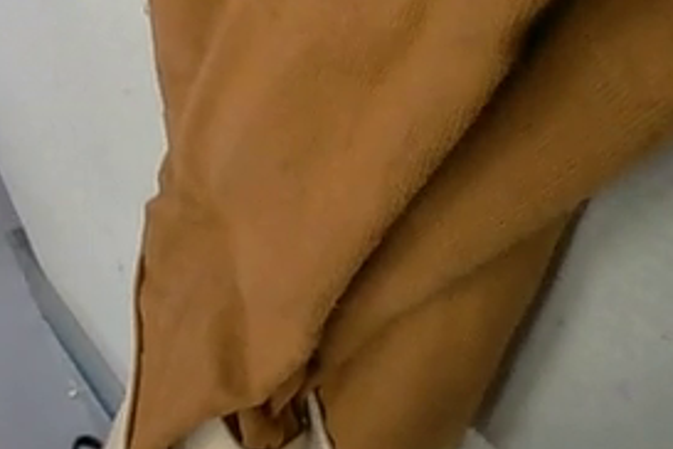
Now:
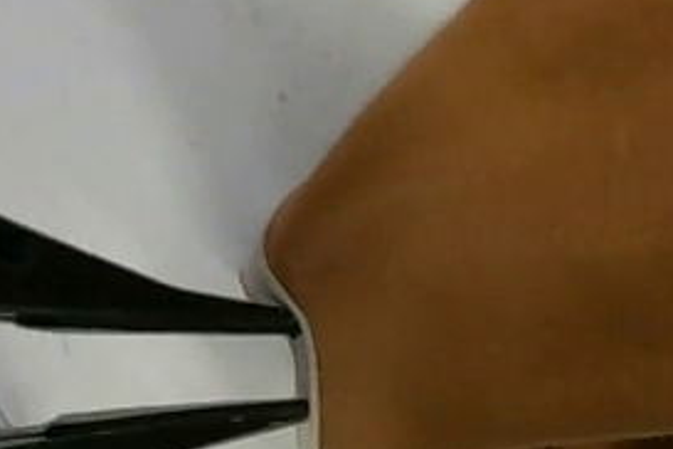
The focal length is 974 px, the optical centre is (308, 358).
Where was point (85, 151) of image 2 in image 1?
[94, 130]
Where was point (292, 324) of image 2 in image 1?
moved
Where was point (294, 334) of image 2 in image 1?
moved
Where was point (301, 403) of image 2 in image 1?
moved
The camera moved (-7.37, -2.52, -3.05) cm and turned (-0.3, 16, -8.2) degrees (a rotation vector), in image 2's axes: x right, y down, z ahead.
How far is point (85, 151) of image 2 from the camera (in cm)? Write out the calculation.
In image 1: (94, 130)
Lens distortion: small
Without the rotation = (94, 130) rotated by (0.3, -16, 8.2) degrees = (-177, 48)
Shift in x = -177 − 85 = -262 px
Pixels from centre = -177 − 308 = -485 px
Depth = (focal length × move right − pixels from centre × move ahead) / shift = (974 × (-7.37) − (-485) × (-3.05)) / (-262) = (-7178.38 − 1479.25) / (-262) = -8657.63 / (-262) = 33.0 cm
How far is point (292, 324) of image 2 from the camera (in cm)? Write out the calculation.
In image 1: it moved, so can't triangulate
Estimated depth ≈ 22.0 cm
